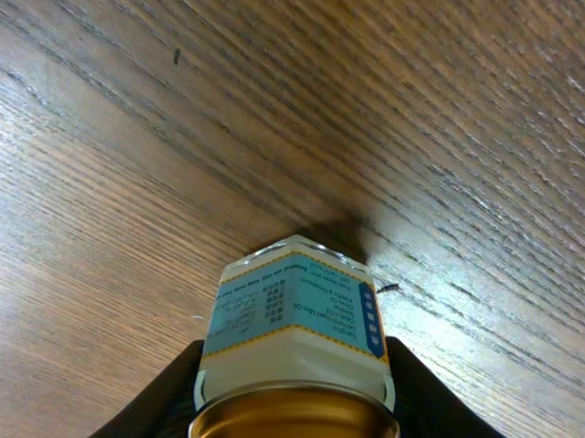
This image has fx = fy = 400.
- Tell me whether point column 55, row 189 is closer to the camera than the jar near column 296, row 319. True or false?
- false
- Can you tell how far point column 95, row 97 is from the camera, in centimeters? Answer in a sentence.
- The estimated depth of point column 95, row 97 from the camera is 8.8 cm.
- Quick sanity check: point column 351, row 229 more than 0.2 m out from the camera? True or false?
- false
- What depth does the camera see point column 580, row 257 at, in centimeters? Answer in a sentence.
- The z-distance from the camera to point column 580, row 257 is 9.8 cm.
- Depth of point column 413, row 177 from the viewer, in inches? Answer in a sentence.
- The camera sees point column 413, row 177 at a depth of 3.6 in.
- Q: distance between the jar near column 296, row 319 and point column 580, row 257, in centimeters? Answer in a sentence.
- The Euclidean distance from the jar near column 296, row 319 to point column 580, row 257 measures 7.6 cm.
